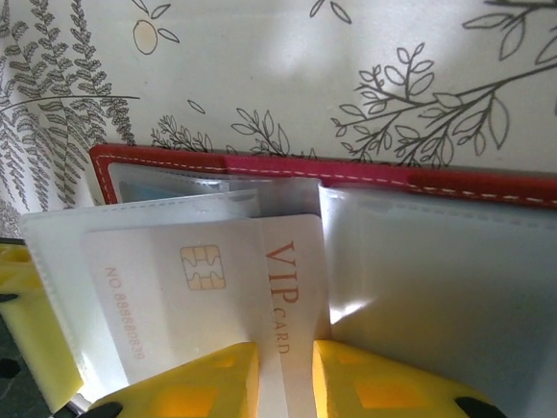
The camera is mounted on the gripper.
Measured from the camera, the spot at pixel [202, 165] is 9.6 centimetres away.
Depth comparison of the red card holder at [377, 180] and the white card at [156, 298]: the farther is the white card.
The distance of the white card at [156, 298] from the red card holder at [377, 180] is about 6.1 centimetres.
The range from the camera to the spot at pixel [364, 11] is 6.3 centimetres.
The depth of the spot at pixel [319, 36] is 6.9 centimetres.
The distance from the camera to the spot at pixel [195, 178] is 9.8 centimetres.
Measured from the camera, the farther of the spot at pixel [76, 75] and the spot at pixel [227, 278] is the spot at pixel [76, 75].
